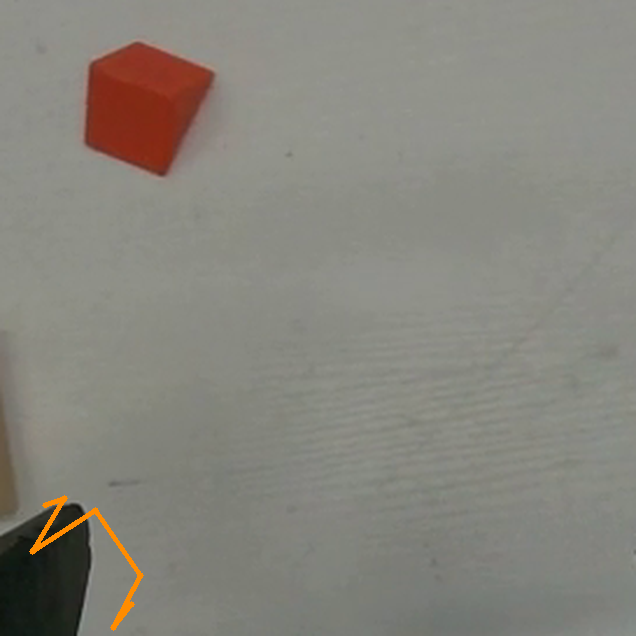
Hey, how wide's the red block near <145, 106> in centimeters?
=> Around 3.2 cm
